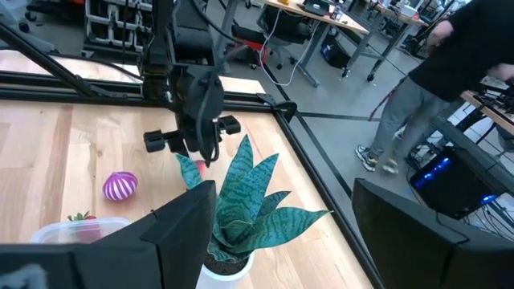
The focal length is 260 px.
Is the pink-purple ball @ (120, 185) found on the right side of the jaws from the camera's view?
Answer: No.
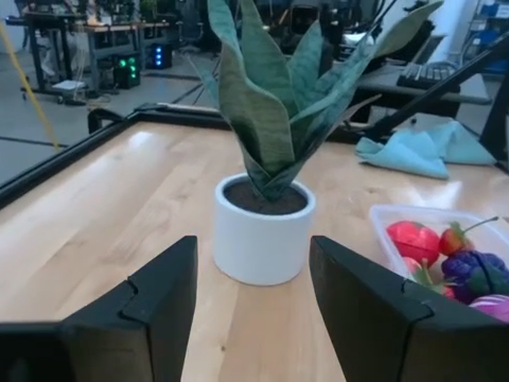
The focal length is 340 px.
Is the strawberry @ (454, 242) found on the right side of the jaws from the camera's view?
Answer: Yes.
